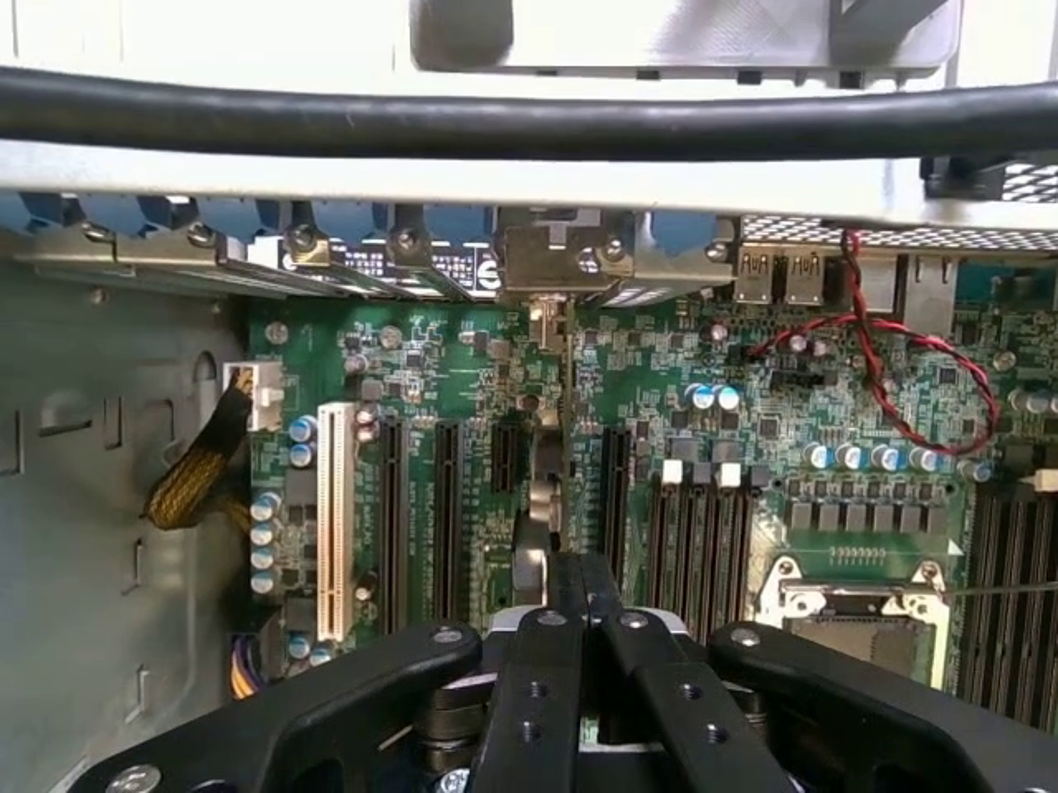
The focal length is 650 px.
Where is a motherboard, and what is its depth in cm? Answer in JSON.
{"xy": [457, 441], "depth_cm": 23.3}
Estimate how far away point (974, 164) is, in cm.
8.7
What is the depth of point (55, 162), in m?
0.084
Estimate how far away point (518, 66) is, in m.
0.246
